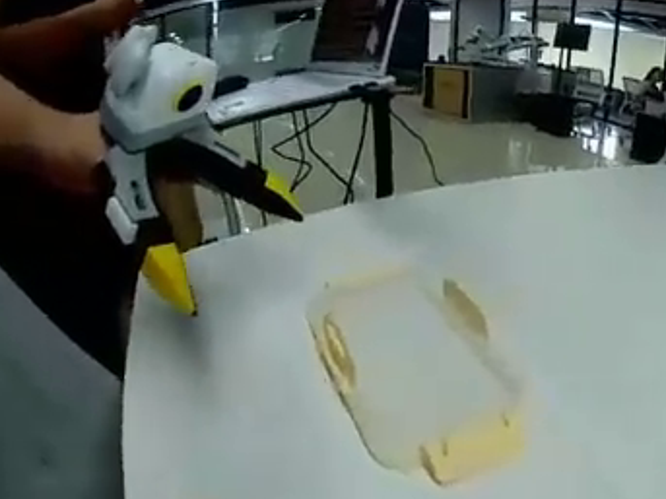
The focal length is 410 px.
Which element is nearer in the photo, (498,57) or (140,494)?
(140,494)

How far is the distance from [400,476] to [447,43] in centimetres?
654.1

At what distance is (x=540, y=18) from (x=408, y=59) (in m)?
2.128

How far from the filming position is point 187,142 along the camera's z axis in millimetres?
311

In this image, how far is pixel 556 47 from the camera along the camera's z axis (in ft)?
12.145

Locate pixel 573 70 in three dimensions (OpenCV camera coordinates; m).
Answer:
(2.870, -2.467, 4.239)

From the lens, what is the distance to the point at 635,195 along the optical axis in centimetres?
53.6

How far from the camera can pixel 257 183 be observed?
33.1 centimetres

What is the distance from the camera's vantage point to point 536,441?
0.646 feet

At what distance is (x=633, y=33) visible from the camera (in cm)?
388.9

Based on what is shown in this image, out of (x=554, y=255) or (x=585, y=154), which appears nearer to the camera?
(x=554, y=255)

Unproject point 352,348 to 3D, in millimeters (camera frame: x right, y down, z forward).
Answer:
(13, 73, 294)

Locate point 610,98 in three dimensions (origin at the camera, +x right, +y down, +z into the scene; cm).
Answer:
(329.7, -210.7, 403.8)

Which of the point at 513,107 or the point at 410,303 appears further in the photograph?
the point at 513,107

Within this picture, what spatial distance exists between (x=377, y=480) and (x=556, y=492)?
10.0 centimetres

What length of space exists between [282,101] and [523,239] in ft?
1.175

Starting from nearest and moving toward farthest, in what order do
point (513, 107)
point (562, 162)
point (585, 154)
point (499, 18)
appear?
1. point (562, 162)
2. point (585, 154)
3. point (513, 107)
4. point (499, 18)

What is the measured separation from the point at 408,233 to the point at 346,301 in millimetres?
140

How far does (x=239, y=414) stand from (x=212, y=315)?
0.124 metres

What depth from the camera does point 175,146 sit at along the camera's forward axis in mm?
308

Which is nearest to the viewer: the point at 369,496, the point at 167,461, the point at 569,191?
the point at 369,496

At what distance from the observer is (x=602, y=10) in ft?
13.587

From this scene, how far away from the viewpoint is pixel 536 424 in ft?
0.682
